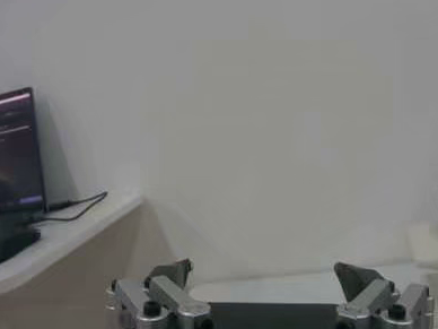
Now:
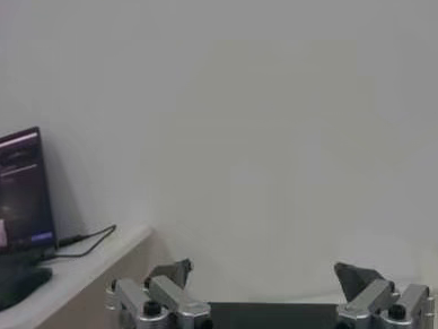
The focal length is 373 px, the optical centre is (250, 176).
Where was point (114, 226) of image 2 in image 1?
[105, 193]
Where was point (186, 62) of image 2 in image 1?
[187, 29]
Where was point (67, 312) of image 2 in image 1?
[54, 277]
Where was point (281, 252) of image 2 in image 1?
[272, 228]
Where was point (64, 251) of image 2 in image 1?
[54, 215]
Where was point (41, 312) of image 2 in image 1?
[28, 270]
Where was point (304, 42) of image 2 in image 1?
[308, 15]
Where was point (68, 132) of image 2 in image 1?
[62, 95]
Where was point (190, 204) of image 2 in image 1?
[183, 174]
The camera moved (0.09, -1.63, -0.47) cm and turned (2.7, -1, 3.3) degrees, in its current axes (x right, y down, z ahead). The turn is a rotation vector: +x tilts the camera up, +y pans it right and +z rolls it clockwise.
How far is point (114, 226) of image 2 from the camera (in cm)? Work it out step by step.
Match in image 1: (105, 193)
Lens distortion: small
Without the rotation = (105, 193) rotated by (-2.7, 1, -3.3) degrees = (114, 219)
Shift in y = 219 - 226 = -7 px, too small to triangulate
Depth ≈ 78.0 cm
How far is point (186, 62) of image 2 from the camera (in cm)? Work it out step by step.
Match in image 1: (187, 29)
Lens distortion: small
Without the rotation = (187, 29) rotated by (-2.7, 1, -3.3) degrees = (187, 53)
Shift in y = 53 - 62 = -9 px, too small to triangulate
Depth ≈ 69.9 cm
